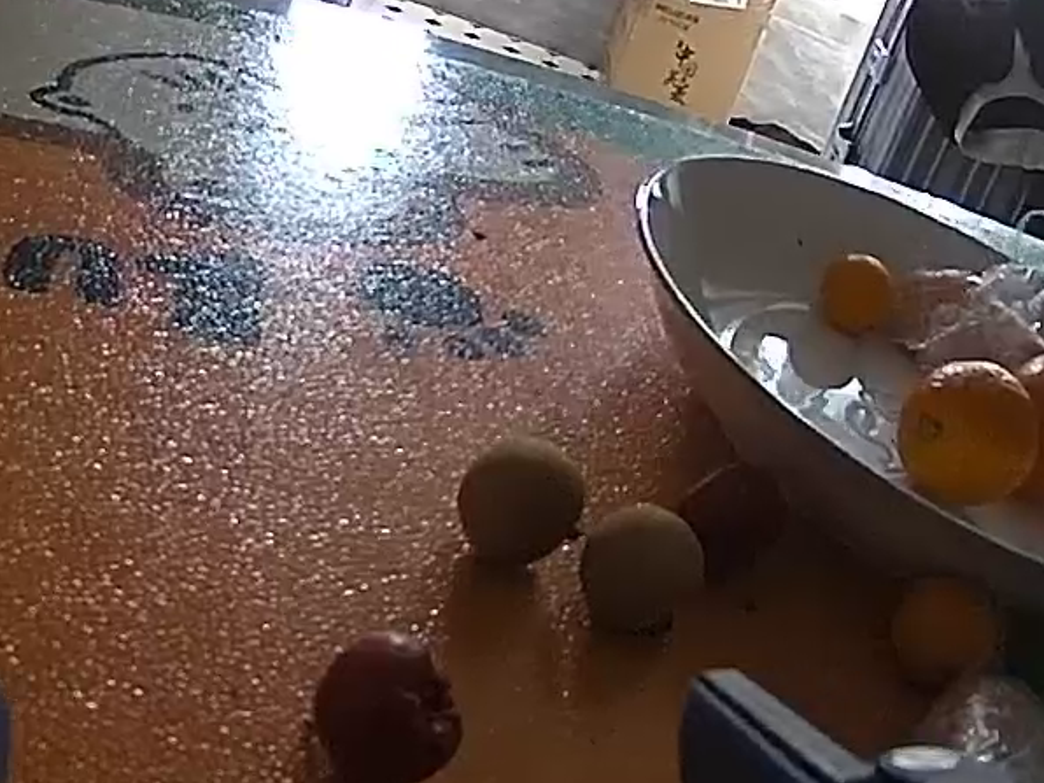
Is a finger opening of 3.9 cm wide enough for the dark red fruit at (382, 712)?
Yes

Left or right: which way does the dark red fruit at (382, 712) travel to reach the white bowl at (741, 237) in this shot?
Right

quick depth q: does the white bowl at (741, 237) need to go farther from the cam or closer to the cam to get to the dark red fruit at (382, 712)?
Closer

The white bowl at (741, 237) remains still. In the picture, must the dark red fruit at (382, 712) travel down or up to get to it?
Up

